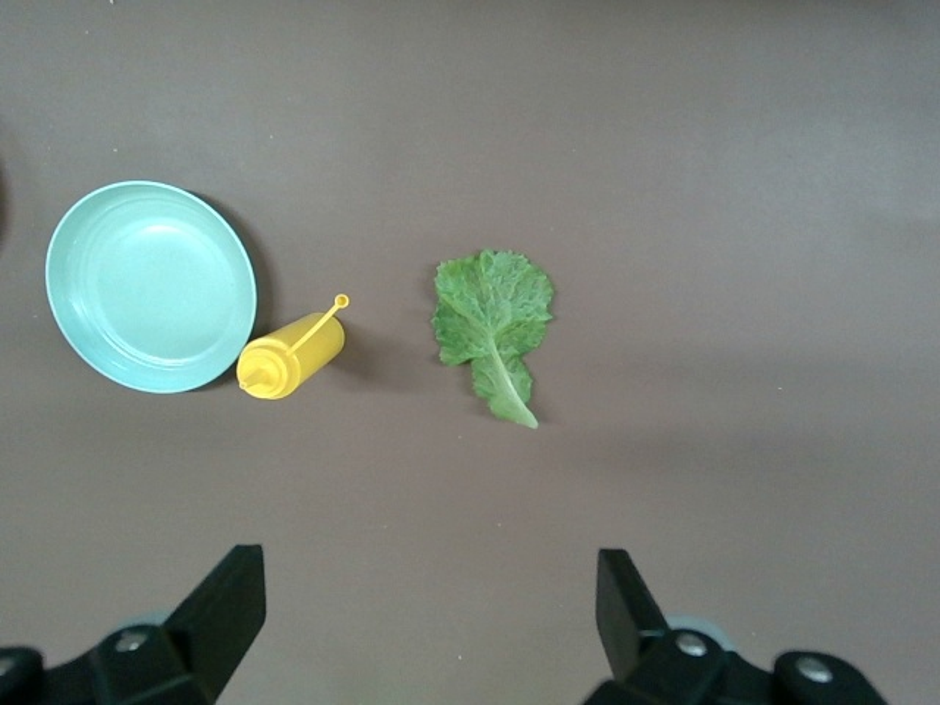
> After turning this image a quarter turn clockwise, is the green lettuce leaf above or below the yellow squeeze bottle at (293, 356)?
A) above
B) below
B
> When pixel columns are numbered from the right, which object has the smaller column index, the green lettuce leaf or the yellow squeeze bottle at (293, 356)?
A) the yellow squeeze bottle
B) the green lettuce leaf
B
